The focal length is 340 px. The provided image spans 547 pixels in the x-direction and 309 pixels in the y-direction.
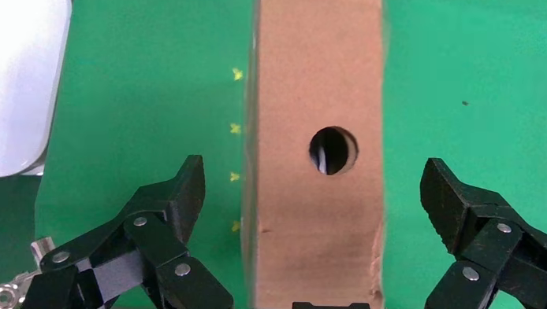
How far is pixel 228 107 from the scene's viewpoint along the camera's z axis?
331 millimetres

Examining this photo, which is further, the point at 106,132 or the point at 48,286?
the point at 106,132

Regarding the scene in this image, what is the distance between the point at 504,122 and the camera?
1.106 ft

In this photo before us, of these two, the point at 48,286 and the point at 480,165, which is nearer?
the point at 48,286

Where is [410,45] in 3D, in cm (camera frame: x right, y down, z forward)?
(14.1, -11.2, 34.3)

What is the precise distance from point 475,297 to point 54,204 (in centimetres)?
35.2

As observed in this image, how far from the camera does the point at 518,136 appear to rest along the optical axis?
13.27 inches

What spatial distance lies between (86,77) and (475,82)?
38.3 cm

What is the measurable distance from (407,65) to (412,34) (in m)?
0.034

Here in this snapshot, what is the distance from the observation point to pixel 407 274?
1.093ft

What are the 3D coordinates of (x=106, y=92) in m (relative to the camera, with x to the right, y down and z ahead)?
(-0.155, -0.059, 0.329)

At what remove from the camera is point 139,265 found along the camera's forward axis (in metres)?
0.100

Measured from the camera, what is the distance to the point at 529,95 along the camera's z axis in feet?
1.114

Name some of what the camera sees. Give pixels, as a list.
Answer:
- box [316,73]

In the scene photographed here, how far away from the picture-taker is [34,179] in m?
0.348

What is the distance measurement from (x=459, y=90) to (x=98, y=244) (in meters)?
0.351

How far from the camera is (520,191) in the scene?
33.4 cm
